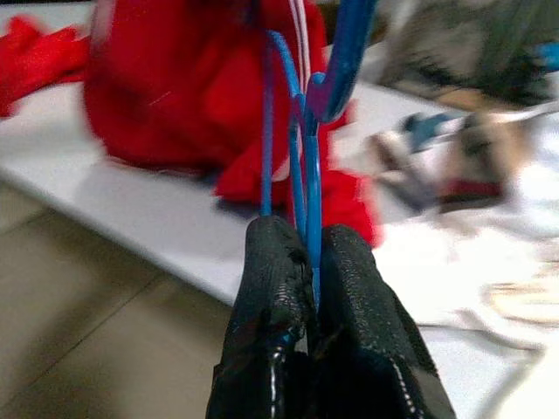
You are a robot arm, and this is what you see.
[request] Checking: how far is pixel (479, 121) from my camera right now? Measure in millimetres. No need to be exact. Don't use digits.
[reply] three hundred twenty-eight millimetres
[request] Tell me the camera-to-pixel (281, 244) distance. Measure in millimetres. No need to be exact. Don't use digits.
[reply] seventy-six millimetres
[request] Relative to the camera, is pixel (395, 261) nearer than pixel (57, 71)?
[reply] yes
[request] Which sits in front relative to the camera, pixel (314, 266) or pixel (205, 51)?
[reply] pixel (314, 266)
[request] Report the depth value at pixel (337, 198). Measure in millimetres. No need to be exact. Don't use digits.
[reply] three hundred twenty-three millimetres
